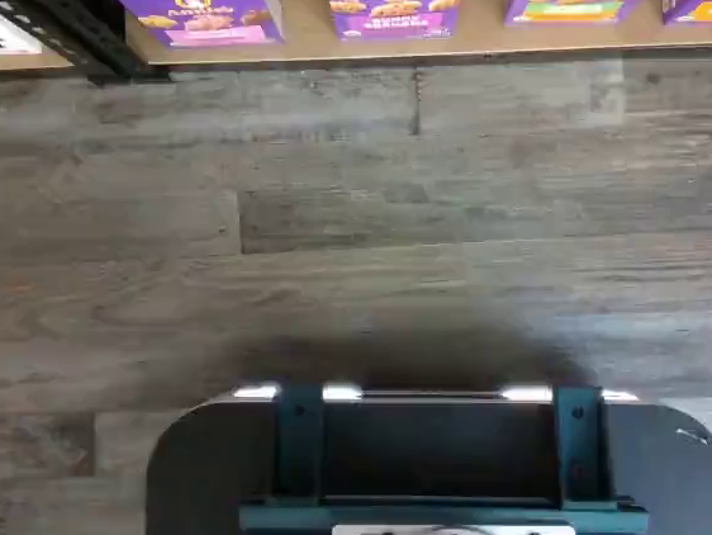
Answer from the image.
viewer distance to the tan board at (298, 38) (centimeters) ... 93.7
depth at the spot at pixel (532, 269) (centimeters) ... 97.7
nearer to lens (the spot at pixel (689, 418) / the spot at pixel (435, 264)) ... spot at pixel (689, 418)
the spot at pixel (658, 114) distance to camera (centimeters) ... 97.9
